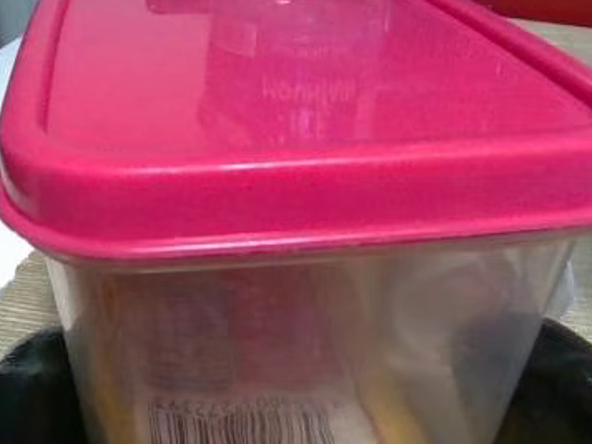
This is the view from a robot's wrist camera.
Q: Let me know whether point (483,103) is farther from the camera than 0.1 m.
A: nope
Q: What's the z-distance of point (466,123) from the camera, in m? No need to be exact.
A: 0.07 m
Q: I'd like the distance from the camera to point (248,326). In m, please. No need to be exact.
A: 0.07 m
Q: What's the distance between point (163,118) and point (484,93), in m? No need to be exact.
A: 0.04 m
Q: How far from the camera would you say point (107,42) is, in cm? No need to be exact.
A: 9 cm
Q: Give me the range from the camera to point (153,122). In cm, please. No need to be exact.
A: 6 cm
